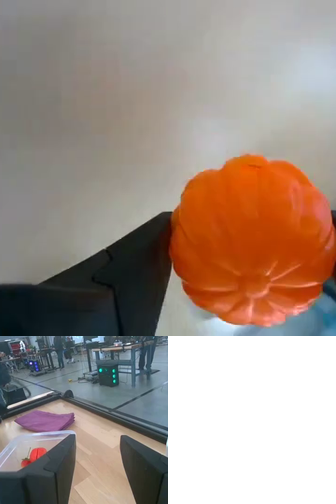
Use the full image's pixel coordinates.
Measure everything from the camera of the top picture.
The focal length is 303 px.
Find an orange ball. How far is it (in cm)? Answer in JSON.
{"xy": [253, 239], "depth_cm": 8.0}
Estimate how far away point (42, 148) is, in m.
0.100
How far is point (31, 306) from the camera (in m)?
0.035
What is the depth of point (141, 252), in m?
0.071
